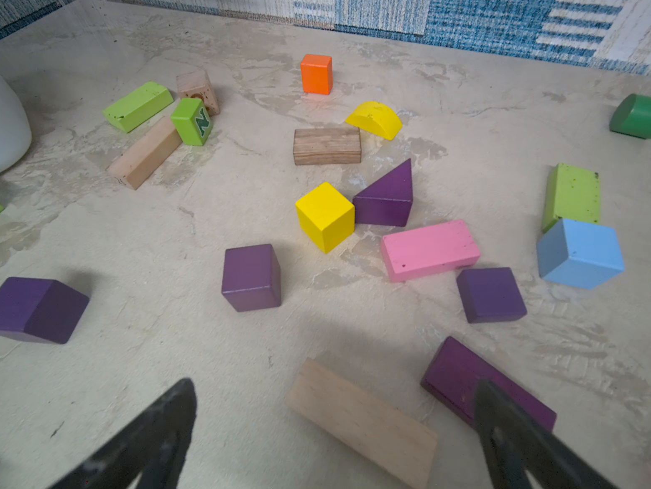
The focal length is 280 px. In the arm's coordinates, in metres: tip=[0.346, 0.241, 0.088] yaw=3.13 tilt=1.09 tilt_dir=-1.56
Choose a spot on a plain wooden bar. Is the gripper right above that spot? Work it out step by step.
Plain wooden bar: at (362, 420)
Going straight down, the gripper lands at: (340, 420)
Error right in the picture: about 0.011 m
Error up in the picture: about 0.000 m
Picture right, in the arm's axes = (cos(yaw), sin(yaw)) = (cos(3.13), sin(3.13)) = (-1.000, 0.012)
Picture up, in the arm's axes = (-sin(yaw), cos(yaw)) = (-0.012, -1.000)
Move = error right * picture right + error up * picture up = 0.011 * (-1.000, 0.012) + 0.000 * (-0.012, -1.000) = (-0.011, 0.000) m
New position = tip + move = (0.346, 0.241) + (-0.011, 0.000) = (0.335, 0.241) m
Length of the move = sqrt((-0.011)^2 + 0.000^2) = 0.011 m
Lined up (within 0.02 m)? 0.011 < 0.02, so yes
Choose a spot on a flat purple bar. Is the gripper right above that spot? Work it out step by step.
Flat purple bar: at (460, 373)
Going straight down, the gripper lands at: (340, 420)
Error right in the picture: about 0.065 m
Error up in the picture: about 0.021 m
Picture right, in the arm's axes = (cos(yaw), sin(yaw)) = (cos(3.13), sin(3.13)) = (-1.000, 0.012)
Picture up, in the arm's axes = (-sin(yaw), cos(yaw)) = (-0.012, -1.000)
Move = error right * picture right + error up * picture up = 0.065 * (-1.000, 0.012) + 0.021 * (-0.012, -1.000) = (-0.065, -0.020) m
New position = tip + move = (0.346, 0.241) + (-0.065, -0.020) = (0.281, 0.221) m
Length of the move = sqrt((-0.065)^2 + (-0.020)^2) = 0.068 m
Lined up (within 0.02 m)? 0.068 >= 0.02, so no
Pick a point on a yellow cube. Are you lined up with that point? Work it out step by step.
Yellow cube: at (324, 216)
Going straight down, the gripper lands at: (340, 420)
Error right in the picture: about -0.011 m
Error up in the picture: about 0.108 m
Picture right, in the arm's axes = (cos(yaw), sin(yaw)) = (cos(3.13), sin(3.13)) = (-1.000, 0.012)
Picture up, in the arm's axes = (-sin(yaw), cos(yaw)) = (-0.012, -1.000)
Move = error right * picture right + error up * picture up = -0.011 * (-1.000, 0.012) + 0.108 * (-0.012, -1.000) = (0.010, -0.108) m
New position = tip + move = (0.346, 0.241) + (0.010, -0.108) = (0.356, 0.133) m
Length of the move = sqrt(0.010^2 + (-0.108)^2) = 0.108 m
Lined up (within 0.02 m)? 0.108 >= 0.02, so no
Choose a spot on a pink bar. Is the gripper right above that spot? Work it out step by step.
Pink bar: at (430, 249)
Going straight down, the gripper lands at: (340, 420)
Error right in the picture: about 0.060 m
Error up in the picture: about 0.094 m
Picture right, in the arm's axes = (cos(yaw), sin(yaw)) = (cos(3.13), sin(3.13)) = (-1.000, 0.012)
Picture up, in the arm's axes = (-sin(yaw), cos(yaw)) = (-0.012, -1.000)
Move = error right * picture right + error up * picture up = 0.060 * (-1.000, 0.012) + 0.094 * (-0.012, -1.000) = (-0.061, -0.093) m
New position = tip + move = (0.346, 0.241) + (-0.061, -0.093) = (0.285, 0.148) m
Length of the move = sqrt((-0.061)^2 + (-0.093)^2) = 0.111 m
Lined up (within 0.02 m)? 0.111 >= 0.02, so no
